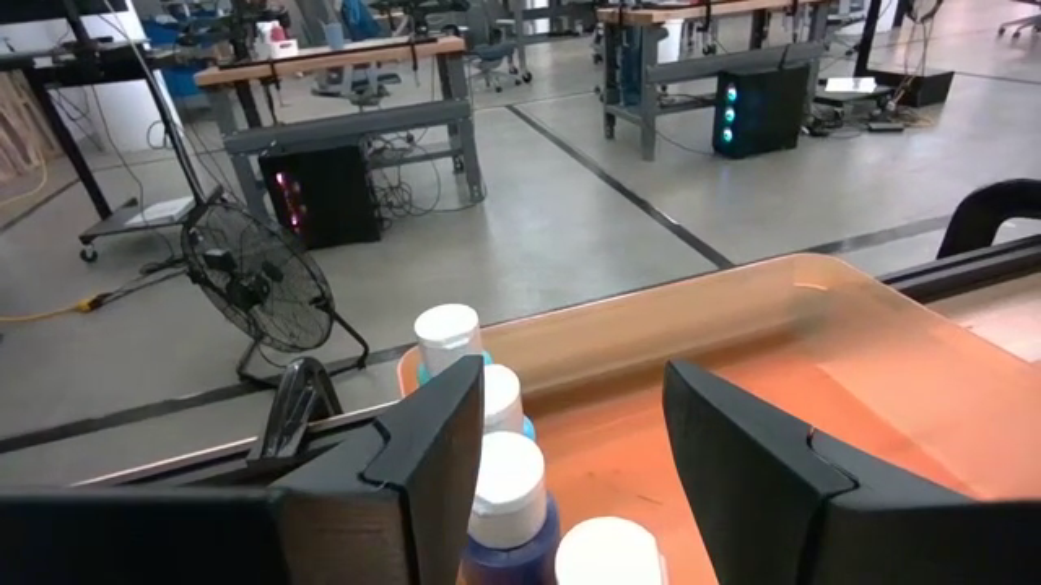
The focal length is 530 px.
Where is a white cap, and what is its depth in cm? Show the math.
Pixel: (609, 553)
Edge pixels: (558, 550), (657, 550)
Span in the image = 657 - 558 = 99 px
Actual span ≈ 2.4 cm
Depth = focal length * actual span / span in the image = 530 * 2.4 / 99 = 12.8 cm
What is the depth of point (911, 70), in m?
3.536
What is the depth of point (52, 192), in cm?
386.0
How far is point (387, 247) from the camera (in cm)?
258.0
